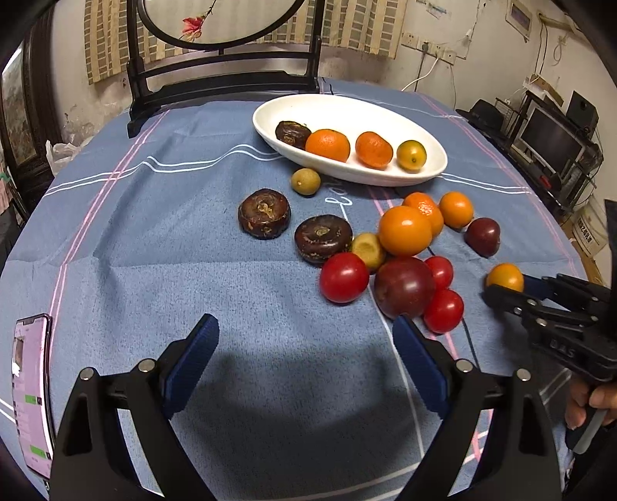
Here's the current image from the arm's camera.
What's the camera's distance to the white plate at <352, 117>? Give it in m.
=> ~0.335 metres
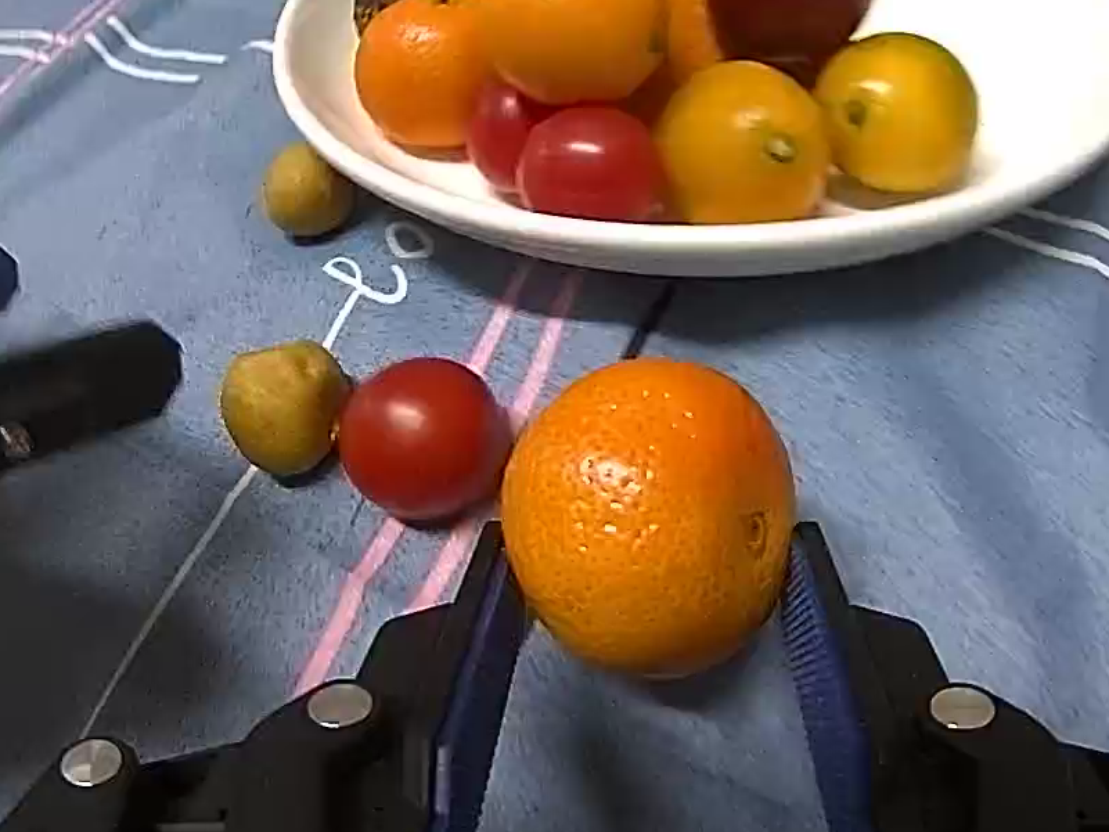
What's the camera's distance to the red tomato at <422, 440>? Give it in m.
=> ~0.145 metres
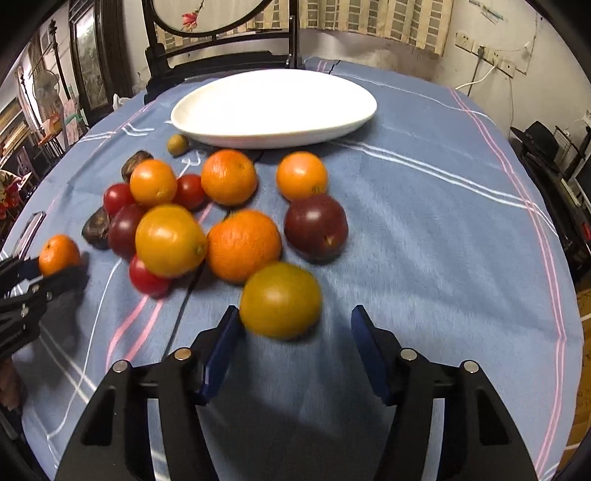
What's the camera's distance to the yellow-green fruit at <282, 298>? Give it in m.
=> ~0.096 metres
